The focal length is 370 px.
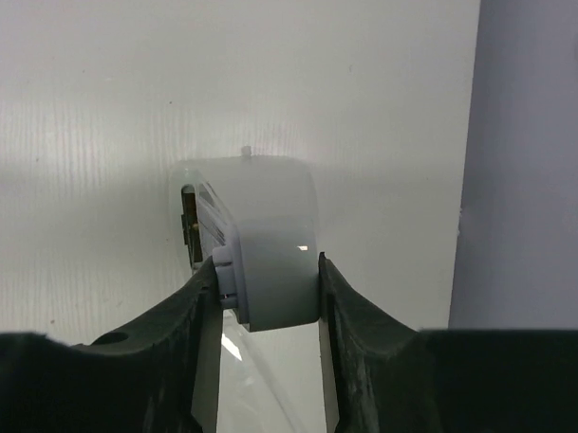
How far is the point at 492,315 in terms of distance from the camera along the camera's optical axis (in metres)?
0.333

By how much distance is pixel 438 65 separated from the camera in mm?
325

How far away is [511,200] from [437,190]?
6.0cm

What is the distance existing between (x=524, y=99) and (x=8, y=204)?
415 mm

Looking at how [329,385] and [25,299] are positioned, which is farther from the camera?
[25,299]

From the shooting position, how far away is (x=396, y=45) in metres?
0.317

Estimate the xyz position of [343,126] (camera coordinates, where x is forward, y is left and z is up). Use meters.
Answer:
(0.317, -0.046, 0.077)

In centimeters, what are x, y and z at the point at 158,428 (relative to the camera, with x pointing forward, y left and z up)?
(6.6, 2.3, -3.8)

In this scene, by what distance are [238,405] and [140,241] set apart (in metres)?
0.168

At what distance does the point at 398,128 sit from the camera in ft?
1.069

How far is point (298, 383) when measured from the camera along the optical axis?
336mm

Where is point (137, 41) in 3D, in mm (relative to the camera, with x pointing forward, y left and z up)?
(281, 116, 134)

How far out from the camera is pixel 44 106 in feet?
0.904

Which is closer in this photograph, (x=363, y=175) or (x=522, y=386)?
(x=522, y=386)

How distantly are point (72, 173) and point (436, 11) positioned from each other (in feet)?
1.082

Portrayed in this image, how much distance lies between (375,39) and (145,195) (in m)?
0.230

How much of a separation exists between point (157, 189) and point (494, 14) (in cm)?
33.7

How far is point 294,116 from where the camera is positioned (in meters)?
0.309

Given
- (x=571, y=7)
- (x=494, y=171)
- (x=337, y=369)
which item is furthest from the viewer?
(x=494, y=171)

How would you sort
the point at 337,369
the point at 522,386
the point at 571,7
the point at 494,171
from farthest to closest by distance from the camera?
the point at 494,171 > the point at 571,7 > the point at 337,369 > the point at 522,386

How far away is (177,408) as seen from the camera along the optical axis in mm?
71

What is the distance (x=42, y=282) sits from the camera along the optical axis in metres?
0.289
